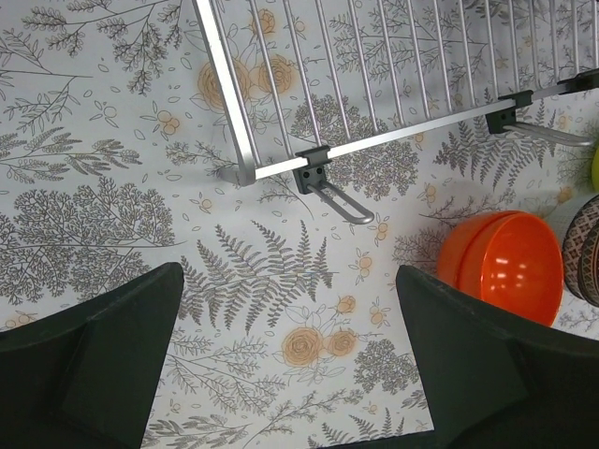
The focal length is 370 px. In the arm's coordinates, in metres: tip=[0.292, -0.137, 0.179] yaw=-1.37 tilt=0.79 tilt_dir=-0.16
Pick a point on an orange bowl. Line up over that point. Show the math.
Orange bowl: at (512, 267)
Spot straight below the gripper: (224, 221)
Gap right in the picture: about 0.267 m
Gap up in the picture: about -0.048 m
Picture right, in the arm's axes = (cos(yaw), sin(yaw)) = (cos(-1.37), sin(-1.37)) = (0.199, -0.980)
Picture up, in the arm's axes = (-sin(yaw), cos(yaw)) = (0.980, 0.199)
Move = gap right * picture right + gap up * picture up = 0.267 * (0.199, -0.980) + (-0.048) * (0.980, 0.199) = (0.006, -0.271) m
Goal = tip + move = (0.292, -0.137) + (0.006, -0.271) = (0.298, -0.408) m
Length of the move = sqrt(0.006^2 + (-0.271)^2) = 0.271 m
Lined up before moving (within 0.02 m)? 0.271 >= 0.02, so no
